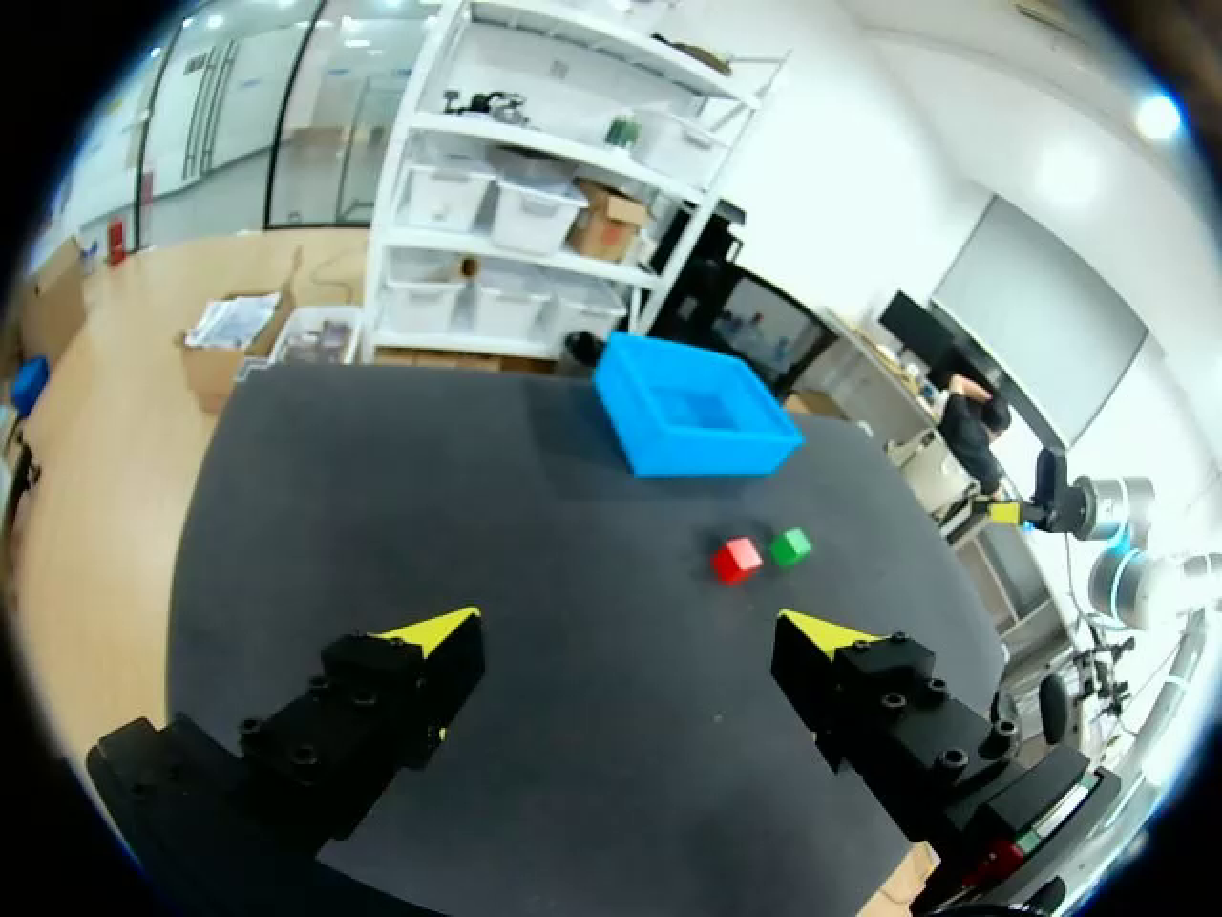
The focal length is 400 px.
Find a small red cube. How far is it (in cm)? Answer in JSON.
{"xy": [736, 558], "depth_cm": 35.0}
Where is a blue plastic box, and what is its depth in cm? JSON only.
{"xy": [690, 409], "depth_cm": 54.7}
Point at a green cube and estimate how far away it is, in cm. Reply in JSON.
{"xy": [791, 545], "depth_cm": 39.9}
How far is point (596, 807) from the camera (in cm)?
18.3
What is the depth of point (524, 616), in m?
0.259
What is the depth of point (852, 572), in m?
0.463
